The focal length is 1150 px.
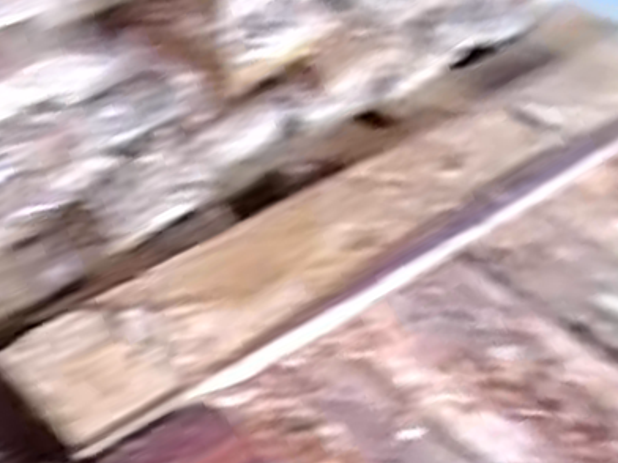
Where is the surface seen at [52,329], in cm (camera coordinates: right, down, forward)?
(-12.0, 4.6, 53.1)

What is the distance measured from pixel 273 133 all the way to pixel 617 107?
222 mm

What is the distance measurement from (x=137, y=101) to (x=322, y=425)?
19.4cm

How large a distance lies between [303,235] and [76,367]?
0.517 ft

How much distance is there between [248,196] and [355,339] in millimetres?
125

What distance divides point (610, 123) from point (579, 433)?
0.24 m

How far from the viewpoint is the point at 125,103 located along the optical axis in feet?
1.93

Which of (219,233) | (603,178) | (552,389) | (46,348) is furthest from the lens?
(603,178)

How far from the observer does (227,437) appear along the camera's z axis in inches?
19.97

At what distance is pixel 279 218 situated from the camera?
0.65 meters

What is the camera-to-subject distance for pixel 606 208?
70.3 centimetres

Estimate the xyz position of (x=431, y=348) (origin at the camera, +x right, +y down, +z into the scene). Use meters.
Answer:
(0.062, 0.060, 0.593)

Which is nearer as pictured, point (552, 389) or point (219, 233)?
point (552, 389)

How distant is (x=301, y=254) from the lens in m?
0.61

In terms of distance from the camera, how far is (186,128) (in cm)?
63.4

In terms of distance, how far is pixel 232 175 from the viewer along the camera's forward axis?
0.66 metres

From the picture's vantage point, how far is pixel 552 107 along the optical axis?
0.73 m

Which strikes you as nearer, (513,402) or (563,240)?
(513,402)

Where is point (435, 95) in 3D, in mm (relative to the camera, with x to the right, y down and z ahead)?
(80, -86, 748)

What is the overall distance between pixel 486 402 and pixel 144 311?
0.569ft

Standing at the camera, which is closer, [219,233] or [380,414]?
[380,414]

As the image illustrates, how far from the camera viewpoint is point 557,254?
659 millimetres

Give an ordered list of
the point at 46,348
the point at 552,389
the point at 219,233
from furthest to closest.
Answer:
1. the point at 219,233
2. the point at 552,389
3. the point at 46,348
